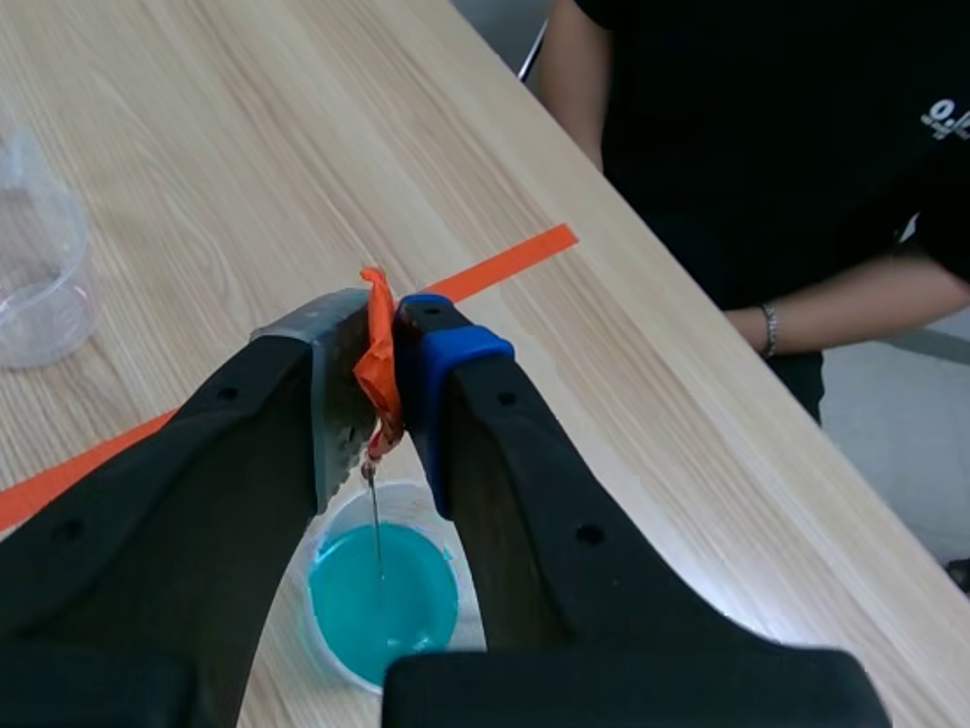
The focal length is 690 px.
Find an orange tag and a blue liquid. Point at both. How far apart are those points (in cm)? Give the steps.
Orange tag: at (376, 372), depth ≈ 11.3 cm
Blue liquid: at (376, 621), depth ≈ 36.2 cm
Gap across the image ≈ 16.0 cm
Depth gap = 36.2 - 11.3 = 24.9 cm
Total distance = √(gap across the image² + depth gap²) = √(16.0² + 24.9²) = 29.6 cm
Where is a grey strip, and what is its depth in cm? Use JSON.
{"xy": [932, 342], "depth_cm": 145.3}
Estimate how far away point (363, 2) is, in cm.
62.4
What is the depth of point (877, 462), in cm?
137.2
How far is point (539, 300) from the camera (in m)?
0.508
